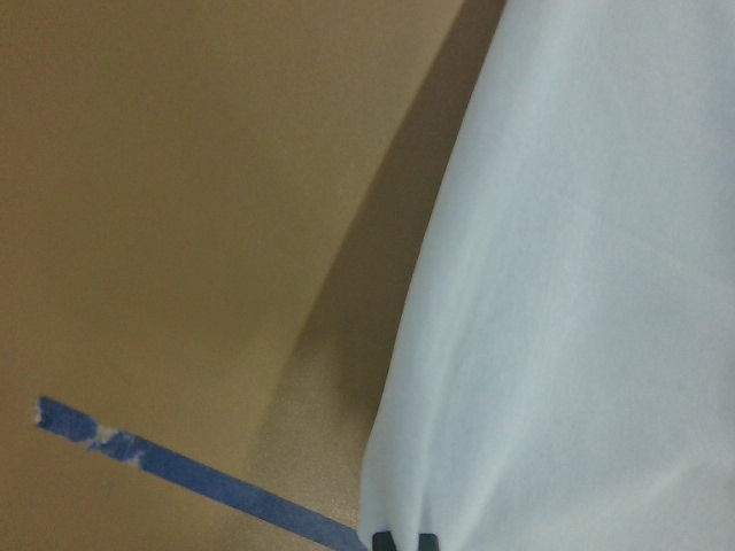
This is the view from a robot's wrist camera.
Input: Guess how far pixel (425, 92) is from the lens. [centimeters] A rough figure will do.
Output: 18 centimetres
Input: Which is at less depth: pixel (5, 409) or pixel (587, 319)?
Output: pixel (5, 409)
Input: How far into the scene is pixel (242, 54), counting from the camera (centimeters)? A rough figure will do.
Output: 16 centimetres
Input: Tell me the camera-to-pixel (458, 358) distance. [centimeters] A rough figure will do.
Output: 18 centimetres
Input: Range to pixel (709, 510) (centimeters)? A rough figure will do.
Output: 22 centimetres
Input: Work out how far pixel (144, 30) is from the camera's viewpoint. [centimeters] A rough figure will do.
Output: 16 centimetres
